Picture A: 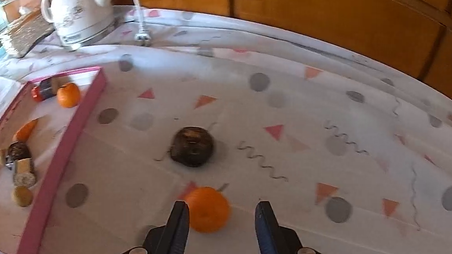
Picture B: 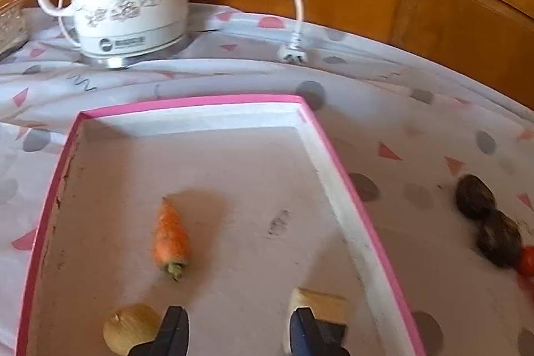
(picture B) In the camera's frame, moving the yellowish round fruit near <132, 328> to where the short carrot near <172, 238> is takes 1.3 cm right, 4.2 cm up and 3.8 cm forward.
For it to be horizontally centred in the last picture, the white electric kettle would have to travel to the right.
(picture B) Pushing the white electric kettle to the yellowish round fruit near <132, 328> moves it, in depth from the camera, closer
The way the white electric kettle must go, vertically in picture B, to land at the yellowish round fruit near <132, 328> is down.
